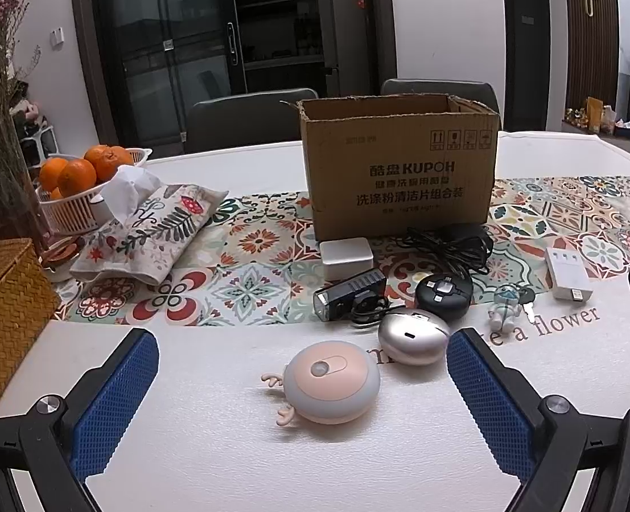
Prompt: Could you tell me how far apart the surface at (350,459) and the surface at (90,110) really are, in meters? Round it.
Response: 1.94 metres.

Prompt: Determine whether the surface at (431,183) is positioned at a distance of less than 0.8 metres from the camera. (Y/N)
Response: Y.

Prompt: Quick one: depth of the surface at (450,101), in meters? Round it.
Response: 0.46 metres.

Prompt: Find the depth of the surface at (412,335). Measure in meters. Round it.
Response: 0.26 metres.

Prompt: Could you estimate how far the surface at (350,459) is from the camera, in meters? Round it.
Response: 0.21 metres.

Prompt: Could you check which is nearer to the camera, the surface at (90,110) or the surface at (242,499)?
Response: The surface at (242,499).

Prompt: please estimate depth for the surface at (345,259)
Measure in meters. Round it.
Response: 0.36 metres.

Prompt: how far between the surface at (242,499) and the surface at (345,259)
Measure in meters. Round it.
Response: 0.25 metres.

